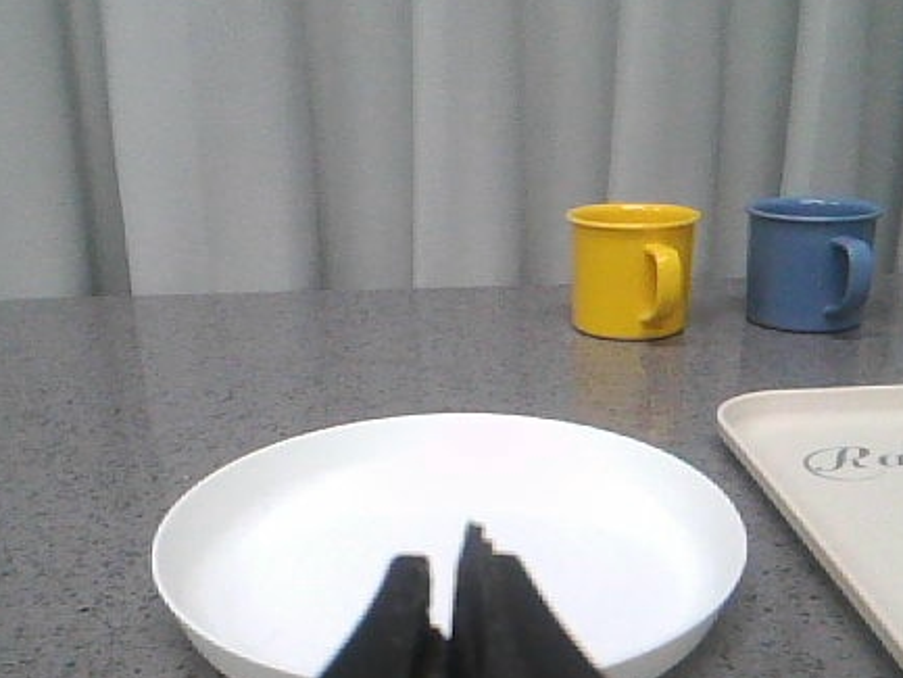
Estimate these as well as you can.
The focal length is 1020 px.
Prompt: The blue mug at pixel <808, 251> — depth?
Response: 56.5 centimeters.

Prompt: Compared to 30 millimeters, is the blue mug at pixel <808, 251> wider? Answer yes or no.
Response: Yes.

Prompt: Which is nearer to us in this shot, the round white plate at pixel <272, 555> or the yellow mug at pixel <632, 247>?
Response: The round white plate.

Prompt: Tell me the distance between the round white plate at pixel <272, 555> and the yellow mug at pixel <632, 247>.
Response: 29.4 centimeters.

